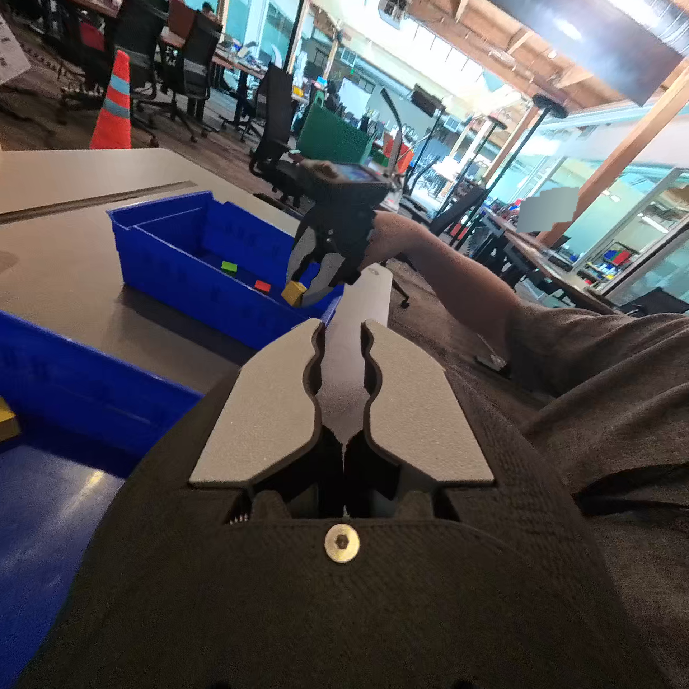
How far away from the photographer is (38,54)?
2825 millimetres

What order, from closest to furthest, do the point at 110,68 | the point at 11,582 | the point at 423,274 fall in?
the point at 11,582, the point at 423,274, the point at 110,68

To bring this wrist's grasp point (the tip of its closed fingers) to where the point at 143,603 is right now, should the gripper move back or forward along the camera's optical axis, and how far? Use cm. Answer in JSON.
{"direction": "back", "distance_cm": 10.1}

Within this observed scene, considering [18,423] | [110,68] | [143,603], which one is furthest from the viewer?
[110,68]

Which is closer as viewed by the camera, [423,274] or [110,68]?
[423,274]

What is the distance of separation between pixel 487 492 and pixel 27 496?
32.3 centimetres

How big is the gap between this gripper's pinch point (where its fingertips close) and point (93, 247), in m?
0.50

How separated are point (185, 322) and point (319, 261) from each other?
0.21 meters

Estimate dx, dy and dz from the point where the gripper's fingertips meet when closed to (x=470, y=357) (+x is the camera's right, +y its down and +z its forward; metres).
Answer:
(1.086, 0.126, 2.352)

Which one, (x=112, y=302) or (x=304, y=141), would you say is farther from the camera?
(x=304, y=141)

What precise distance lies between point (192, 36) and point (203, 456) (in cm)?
407.9

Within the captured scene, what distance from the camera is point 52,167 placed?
53.6 cm

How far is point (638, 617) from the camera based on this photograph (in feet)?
0.72

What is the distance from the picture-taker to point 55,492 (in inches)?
8.91

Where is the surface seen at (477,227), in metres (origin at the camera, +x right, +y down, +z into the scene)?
(2.067, -1.811, 4.482)

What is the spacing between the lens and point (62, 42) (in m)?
2.23

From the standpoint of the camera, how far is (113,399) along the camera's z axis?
23.6cm

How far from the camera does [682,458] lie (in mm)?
246

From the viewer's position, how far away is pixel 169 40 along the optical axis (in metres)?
2.62

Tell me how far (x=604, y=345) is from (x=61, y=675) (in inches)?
18.95

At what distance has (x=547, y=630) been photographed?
40 millimetres

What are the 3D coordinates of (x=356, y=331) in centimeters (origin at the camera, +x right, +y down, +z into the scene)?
(2.6, -2.6, 59.6)

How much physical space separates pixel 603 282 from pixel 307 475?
4.93 m

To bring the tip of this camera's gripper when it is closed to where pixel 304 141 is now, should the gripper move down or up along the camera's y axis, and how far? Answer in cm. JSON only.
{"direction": "up", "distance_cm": 124.2}

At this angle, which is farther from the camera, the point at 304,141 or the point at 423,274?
the point at 304,141

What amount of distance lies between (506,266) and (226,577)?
4454mm

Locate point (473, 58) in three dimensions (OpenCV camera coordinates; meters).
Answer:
(2.217, -4.904, 4.953)
